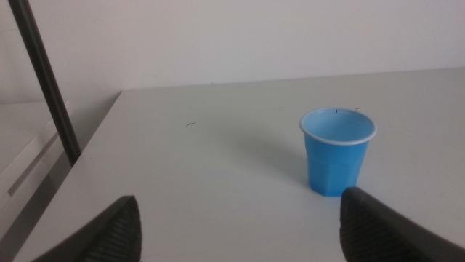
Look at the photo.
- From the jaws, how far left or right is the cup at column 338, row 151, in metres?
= 0.099 right
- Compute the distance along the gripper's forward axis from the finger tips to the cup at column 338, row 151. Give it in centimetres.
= 19.0
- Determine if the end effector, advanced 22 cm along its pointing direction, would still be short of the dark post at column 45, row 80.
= yes
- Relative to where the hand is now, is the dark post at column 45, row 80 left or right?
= left
